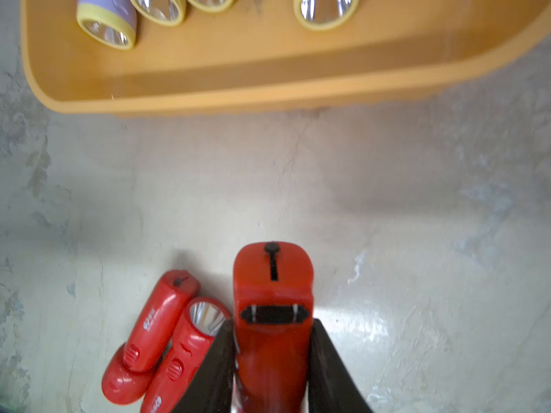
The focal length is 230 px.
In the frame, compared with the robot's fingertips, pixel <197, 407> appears lower.
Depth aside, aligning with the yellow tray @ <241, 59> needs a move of 29 millimeters left and 104 millimeters up.
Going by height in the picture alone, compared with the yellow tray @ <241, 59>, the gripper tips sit lower.
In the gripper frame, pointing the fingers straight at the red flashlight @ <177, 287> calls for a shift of 85 millimeters left and 67 millimeters down.
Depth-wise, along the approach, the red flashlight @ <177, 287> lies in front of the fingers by 92 millimeters.
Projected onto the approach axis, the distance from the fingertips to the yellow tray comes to 181 millimeters.
